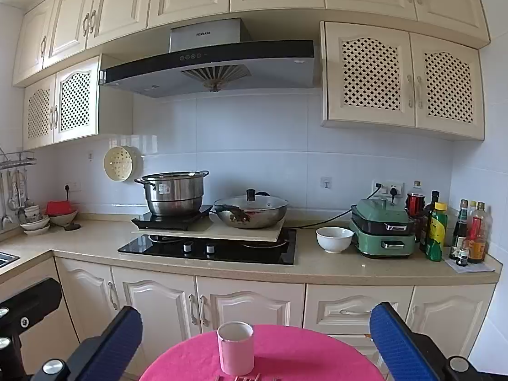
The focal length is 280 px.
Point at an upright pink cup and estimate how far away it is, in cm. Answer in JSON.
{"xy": [235, 347], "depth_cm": 57.3}
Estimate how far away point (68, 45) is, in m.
1.01
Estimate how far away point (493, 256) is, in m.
0.87
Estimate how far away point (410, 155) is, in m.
1.31
